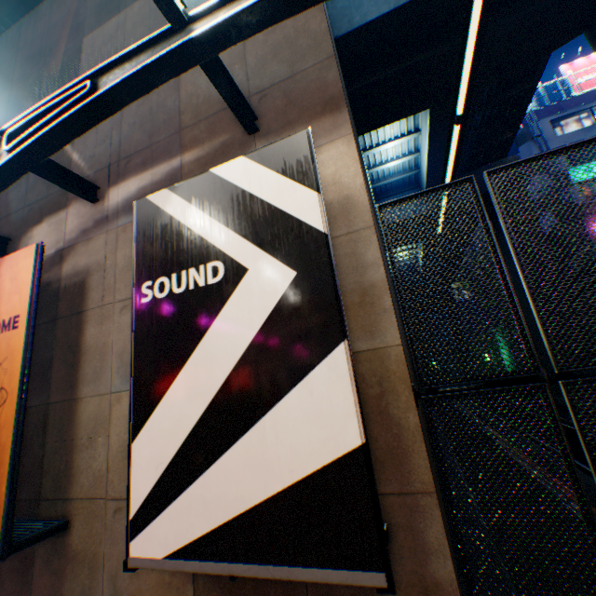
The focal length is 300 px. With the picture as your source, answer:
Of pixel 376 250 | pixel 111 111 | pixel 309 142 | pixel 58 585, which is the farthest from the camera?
pixel 58 585

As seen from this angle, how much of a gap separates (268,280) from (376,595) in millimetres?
3334

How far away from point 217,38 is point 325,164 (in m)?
1.90

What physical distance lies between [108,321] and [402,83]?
39.2 feet

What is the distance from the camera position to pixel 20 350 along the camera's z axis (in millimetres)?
4465

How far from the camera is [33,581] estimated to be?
14.9 feet

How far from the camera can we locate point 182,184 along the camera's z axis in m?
3.99

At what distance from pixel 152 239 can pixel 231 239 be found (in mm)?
1260

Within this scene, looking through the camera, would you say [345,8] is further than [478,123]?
No

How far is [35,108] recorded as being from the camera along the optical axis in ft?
14.5

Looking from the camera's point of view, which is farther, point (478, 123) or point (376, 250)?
point (478, 123)

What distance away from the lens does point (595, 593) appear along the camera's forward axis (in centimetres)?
344

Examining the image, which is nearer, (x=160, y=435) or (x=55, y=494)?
(x=160, y=435)

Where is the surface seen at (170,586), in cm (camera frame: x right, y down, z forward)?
(-159, 361, 374)

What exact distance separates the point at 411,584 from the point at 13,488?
4976mm

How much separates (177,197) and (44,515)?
542 centimetres

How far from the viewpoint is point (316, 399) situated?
273cm

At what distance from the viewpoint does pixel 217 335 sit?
3271 millimetres

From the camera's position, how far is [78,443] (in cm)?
480

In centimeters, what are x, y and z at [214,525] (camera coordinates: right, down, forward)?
(-79, 215, 282)

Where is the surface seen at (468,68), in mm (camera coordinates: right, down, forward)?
(2261, -3038, 3943)

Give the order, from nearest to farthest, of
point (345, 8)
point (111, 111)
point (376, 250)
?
point (376, 250) < point (111, 111) < point (345, 8)

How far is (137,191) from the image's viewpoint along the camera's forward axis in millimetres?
5648
